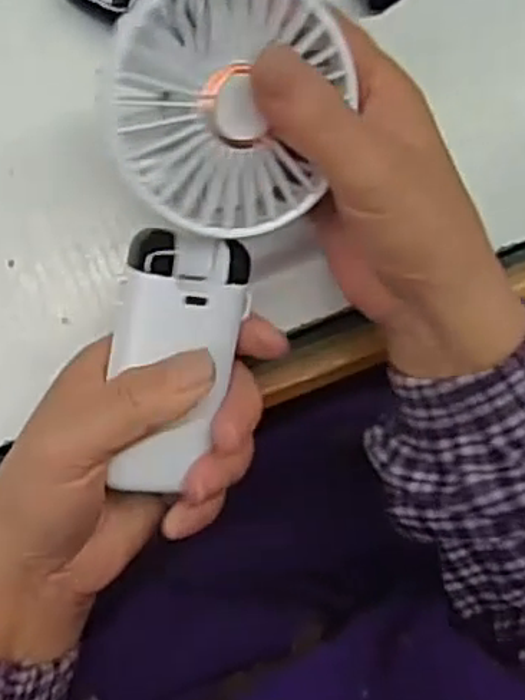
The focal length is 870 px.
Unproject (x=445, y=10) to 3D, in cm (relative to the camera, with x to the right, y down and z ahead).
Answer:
(8.4, -15.5, 39.1)

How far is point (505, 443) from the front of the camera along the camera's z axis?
0.328m

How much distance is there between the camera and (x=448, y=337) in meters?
0.318

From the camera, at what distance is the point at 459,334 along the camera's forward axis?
1.027 feet

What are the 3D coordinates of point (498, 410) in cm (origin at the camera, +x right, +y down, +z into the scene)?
(8.8, 2.2, 32.8)

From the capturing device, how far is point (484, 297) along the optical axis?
0.314 m

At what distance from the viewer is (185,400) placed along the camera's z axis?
28.6 centimetres

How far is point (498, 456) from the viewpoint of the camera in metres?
0.330

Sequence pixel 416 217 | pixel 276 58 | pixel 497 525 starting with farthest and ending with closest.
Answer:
pixel 497 525
pixel 416 217
pixel 276 58

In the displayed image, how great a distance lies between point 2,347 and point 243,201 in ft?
0.476

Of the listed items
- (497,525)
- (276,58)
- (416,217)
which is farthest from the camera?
(497,525)

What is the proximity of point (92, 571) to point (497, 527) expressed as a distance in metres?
0.155

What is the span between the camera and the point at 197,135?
27.4cm

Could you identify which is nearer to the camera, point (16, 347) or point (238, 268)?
point (238, 268)

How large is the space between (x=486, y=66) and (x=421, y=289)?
149 mm

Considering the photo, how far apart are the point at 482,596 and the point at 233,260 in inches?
7.36

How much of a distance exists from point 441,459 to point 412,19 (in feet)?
0.653

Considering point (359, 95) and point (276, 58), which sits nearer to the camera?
point (276, 58)

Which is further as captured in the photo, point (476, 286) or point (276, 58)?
point (476, 286)

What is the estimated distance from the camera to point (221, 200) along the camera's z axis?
28.6cm

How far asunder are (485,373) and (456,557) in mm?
98

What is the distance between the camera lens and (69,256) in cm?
37.6

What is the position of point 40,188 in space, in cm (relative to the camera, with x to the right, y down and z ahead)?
(-9.7, -7.1, 37.4)
